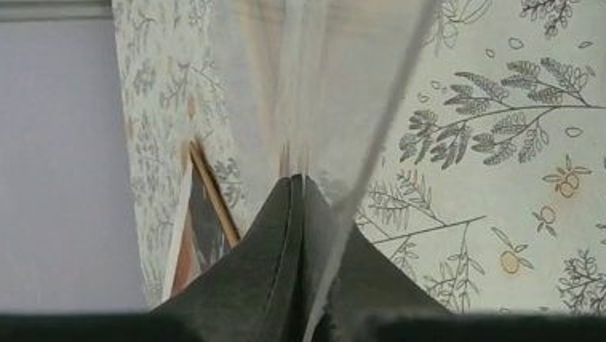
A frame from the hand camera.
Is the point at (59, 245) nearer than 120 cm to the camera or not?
Yes.

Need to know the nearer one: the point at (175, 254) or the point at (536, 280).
The point at (536, 280).

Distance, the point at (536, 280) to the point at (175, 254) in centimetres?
45.5 cm.

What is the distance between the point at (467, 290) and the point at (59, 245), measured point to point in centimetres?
66.3 cm.

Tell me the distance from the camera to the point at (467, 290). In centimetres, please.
27.2 cm.

